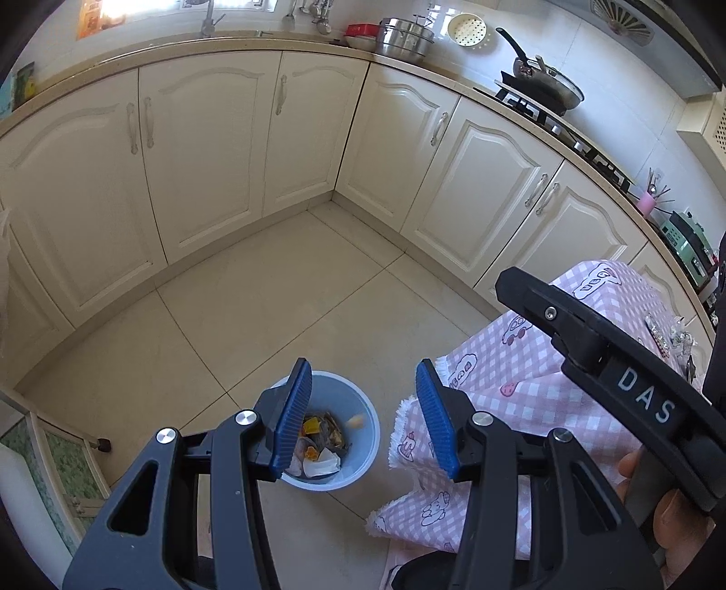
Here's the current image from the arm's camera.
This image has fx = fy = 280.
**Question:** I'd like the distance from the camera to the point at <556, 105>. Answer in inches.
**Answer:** about 26.4 in

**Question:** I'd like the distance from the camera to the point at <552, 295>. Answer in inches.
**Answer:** about 3.8 in

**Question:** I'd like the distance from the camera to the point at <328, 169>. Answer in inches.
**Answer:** about 47.3 in

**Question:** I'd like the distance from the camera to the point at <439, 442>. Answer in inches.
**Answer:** about 3.0 in

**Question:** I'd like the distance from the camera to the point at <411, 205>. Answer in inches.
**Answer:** about 44.9 in

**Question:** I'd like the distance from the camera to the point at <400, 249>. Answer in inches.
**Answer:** about 51.7 in

